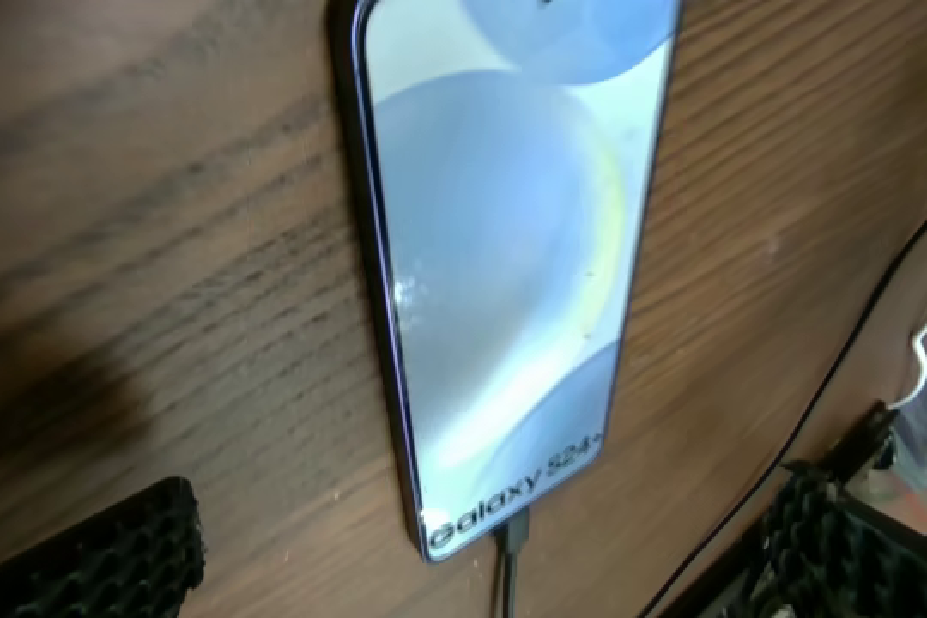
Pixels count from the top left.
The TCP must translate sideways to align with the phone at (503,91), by 0.3 inches right.
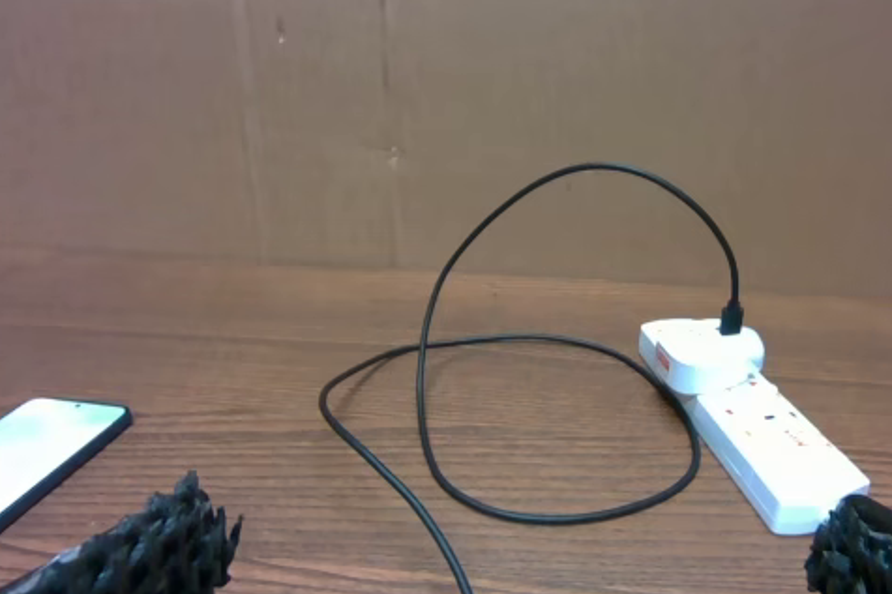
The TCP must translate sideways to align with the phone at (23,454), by 11.9 inches left.
